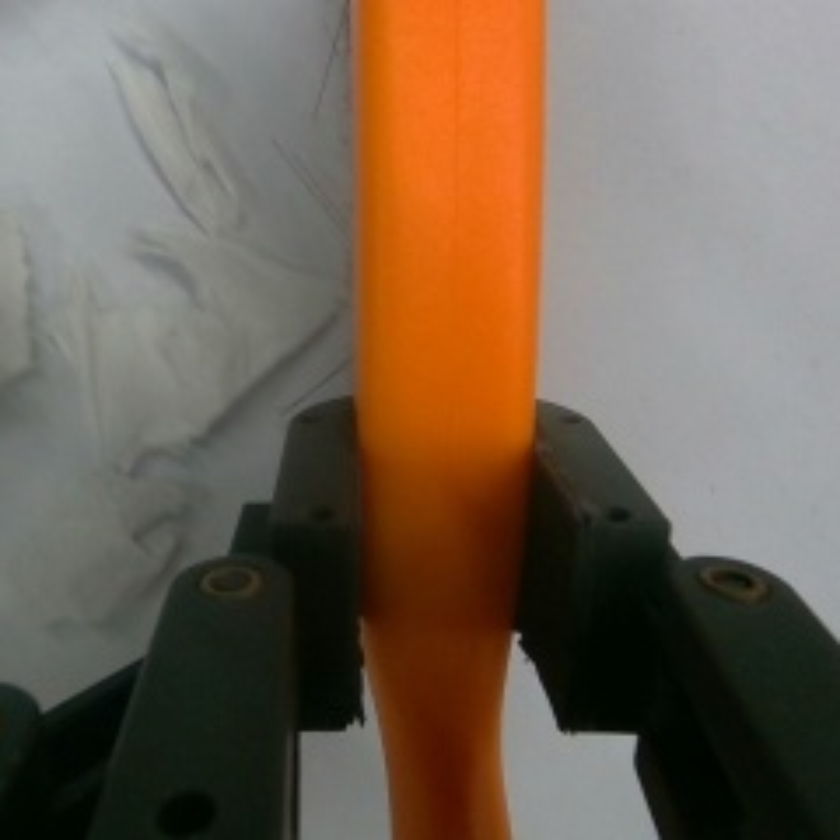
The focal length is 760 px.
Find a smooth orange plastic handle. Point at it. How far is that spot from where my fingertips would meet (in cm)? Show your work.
Where the fingertips would meet: pixel (426, 463), depth ≈ 11.2 cm
Smooth orange plastic handle: pixel (446, 54), depth ≈ 8.2 cm
Forward = object depth - fingertip depth = 8.2 - 11.2 = -3.0 cm
Right of the fingertips ≈ 0.0 cm
Down from the fingertips ≈ -4.6 cm
Distance = sqrt(forward^2 + right^2 + down^2) = sqrt((-3.0)^2 + 0.0^2 + (-4.6)^2) = 5.5 cm
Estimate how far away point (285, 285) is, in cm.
15.8
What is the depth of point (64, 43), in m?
0.153
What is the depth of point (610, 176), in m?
0.169
